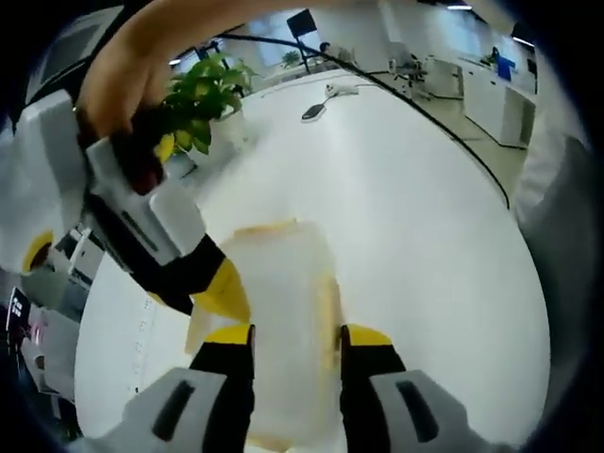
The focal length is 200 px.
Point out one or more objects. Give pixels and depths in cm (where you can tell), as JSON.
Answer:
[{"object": "black cable", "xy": [445, 128]}, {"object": "yellow latch", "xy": [327, 311]}, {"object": "potted plant", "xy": [203, 94], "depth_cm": 32.5}, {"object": "white table", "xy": [425, 236], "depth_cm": 19.7}, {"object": "clear plastic container", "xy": [283, 302]}]

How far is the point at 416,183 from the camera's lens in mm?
246

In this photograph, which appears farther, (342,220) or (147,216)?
(342,220)

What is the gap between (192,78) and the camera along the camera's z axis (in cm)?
30.4

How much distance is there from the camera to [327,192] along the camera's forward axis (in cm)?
29.1

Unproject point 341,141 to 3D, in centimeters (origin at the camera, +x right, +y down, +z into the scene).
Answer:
(8.5, -19.2, 37.4)

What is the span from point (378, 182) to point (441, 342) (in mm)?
226

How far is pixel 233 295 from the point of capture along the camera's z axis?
0.100 m

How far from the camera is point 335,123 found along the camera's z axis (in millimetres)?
440

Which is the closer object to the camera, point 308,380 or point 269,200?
point 308,380

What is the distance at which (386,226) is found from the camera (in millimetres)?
224

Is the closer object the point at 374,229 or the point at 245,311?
the point at 245,311

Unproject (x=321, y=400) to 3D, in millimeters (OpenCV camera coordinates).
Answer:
(19, 150, 132)

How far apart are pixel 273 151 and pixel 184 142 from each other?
0.210 m

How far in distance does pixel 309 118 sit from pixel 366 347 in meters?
0.558

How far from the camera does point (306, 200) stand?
0.966 ft

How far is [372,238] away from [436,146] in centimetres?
24.5

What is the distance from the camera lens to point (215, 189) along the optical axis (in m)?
0.419
